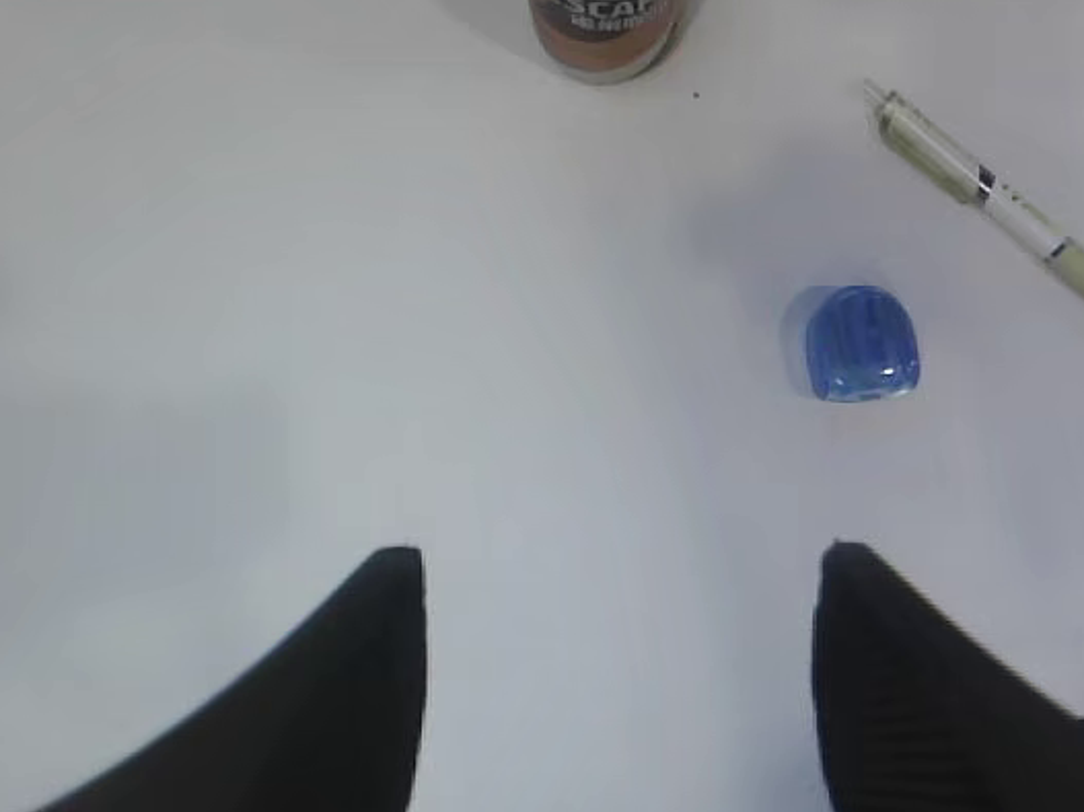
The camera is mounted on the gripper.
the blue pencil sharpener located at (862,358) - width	0.037 m.
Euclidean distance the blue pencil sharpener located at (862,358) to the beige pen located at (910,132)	0.091 m.
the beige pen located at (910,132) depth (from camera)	0.378 m.
